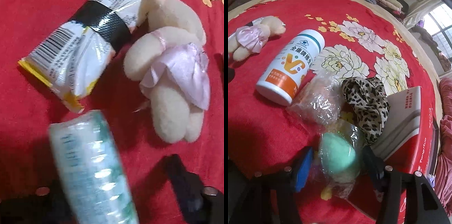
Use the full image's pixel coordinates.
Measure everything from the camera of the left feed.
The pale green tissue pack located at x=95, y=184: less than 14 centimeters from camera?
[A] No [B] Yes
[B]
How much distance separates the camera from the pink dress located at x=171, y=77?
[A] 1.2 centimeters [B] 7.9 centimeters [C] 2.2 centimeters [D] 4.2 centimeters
[B]
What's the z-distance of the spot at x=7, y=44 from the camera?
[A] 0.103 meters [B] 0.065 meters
[A]
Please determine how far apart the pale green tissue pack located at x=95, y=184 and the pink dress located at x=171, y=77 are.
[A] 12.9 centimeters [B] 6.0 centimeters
[B]
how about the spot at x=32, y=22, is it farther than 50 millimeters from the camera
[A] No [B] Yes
[B]
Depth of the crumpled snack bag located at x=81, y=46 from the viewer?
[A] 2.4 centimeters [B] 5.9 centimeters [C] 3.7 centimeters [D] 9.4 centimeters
[D]
